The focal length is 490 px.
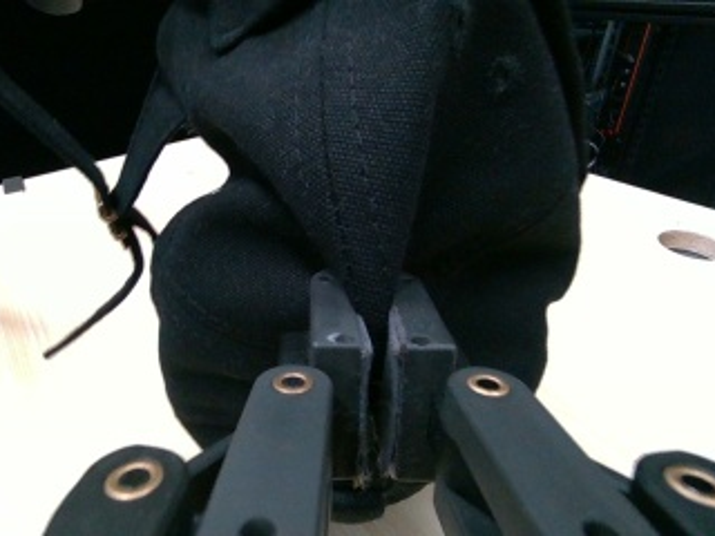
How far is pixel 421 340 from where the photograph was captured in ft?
0.260

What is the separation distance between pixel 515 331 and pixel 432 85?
0.241 feet

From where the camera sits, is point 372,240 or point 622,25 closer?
point 372,240

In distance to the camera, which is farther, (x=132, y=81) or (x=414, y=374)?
(x=132, y=81)

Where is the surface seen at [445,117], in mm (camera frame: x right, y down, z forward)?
(16, -28, 91)

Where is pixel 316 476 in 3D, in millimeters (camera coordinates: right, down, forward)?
(-5, 23, 52)

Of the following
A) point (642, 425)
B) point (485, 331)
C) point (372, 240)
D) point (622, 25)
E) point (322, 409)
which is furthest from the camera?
point (622, 25)

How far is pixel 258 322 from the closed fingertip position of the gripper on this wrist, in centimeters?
2.3

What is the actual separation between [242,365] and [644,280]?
14.13 inches

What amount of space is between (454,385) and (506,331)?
6.3cm

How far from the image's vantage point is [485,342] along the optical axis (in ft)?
0.426

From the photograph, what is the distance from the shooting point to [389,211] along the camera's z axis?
0.279 ft

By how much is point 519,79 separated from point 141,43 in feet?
4.152

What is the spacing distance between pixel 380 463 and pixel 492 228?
0.052m

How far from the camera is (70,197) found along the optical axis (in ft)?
1.654

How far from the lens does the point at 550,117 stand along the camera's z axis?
0.312 ft

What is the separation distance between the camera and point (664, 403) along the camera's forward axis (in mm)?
280

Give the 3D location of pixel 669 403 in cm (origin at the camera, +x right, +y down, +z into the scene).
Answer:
(16.9, 7.4, 28.0)

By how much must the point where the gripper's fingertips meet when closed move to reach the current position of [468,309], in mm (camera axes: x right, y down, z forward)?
(29, 4, 11)

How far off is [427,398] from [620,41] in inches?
75.92

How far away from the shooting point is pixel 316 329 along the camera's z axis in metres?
0.080

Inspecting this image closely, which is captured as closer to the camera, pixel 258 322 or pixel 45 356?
pixel 258 322

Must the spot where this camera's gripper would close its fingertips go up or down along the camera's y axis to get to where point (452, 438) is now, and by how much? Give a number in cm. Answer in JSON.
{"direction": "down", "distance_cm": 1.9}

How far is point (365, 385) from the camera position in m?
0.080

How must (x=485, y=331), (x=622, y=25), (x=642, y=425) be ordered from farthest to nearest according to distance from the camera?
(x=622, y=25) → (x=642, y=425) → (x=485, y=331)

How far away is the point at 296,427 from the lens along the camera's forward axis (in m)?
0.060

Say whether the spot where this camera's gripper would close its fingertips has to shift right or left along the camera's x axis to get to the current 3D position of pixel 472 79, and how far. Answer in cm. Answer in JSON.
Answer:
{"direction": "right", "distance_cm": 2.2}
